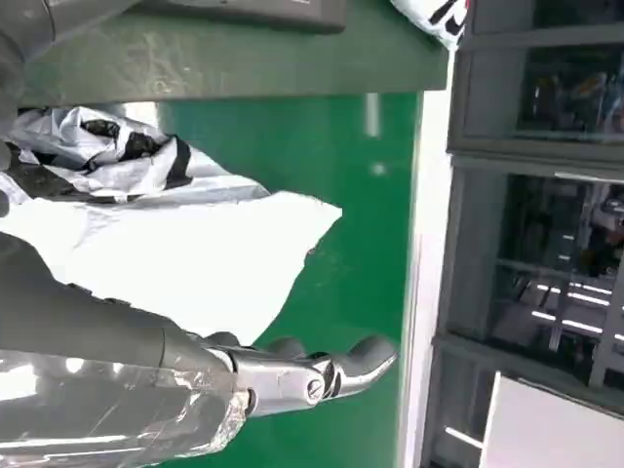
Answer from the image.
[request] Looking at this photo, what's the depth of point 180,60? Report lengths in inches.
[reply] Maybe 11.2in.
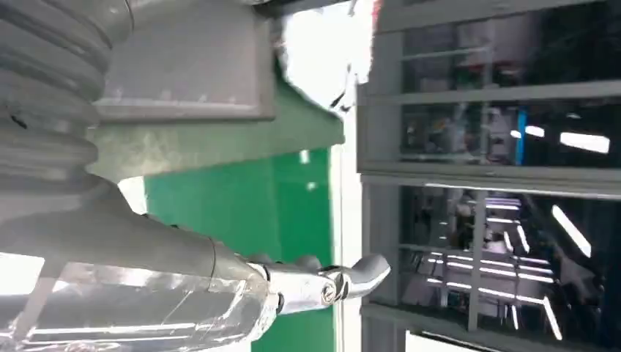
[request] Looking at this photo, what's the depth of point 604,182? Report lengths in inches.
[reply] Maybe 70.7in.
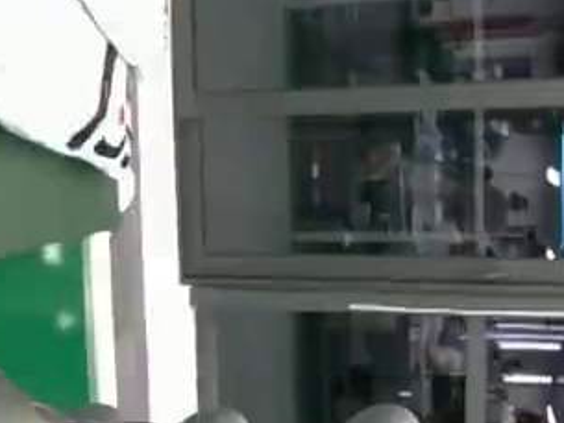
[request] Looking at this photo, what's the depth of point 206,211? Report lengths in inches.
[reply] Maybe 101.1in.
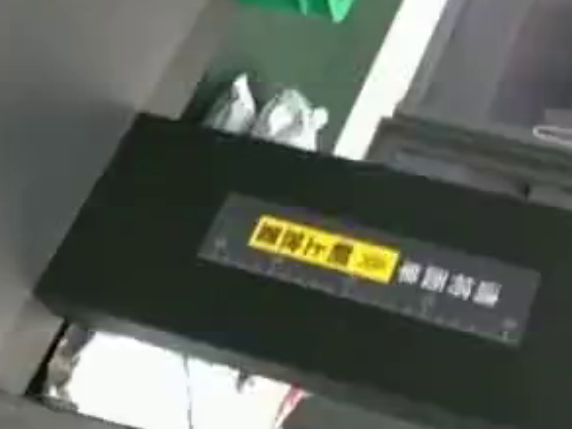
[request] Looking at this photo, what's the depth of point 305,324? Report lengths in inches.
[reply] Maybe 17.4in.
